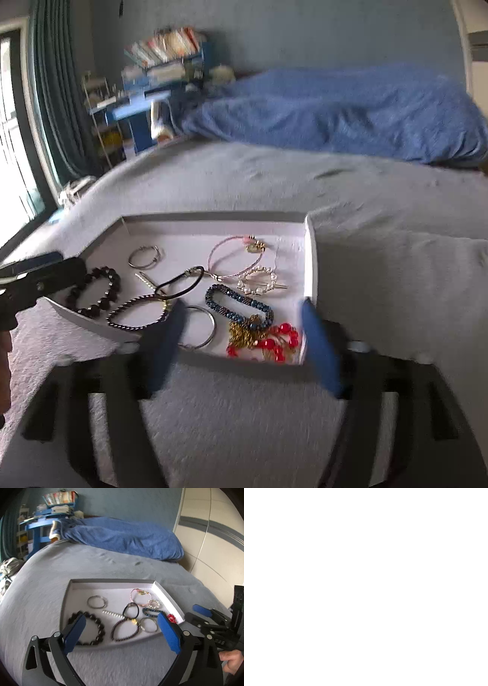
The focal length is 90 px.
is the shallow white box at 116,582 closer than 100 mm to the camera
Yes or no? No
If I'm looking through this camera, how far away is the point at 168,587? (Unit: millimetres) 406 mm
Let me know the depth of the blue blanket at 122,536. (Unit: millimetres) 758 mm
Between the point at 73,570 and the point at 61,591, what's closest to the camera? The point at 61,591
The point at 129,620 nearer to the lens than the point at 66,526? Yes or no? Yes
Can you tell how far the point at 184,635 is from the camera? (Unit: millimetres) 62 mm
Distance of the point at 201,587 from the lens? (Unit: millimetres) 523 mm
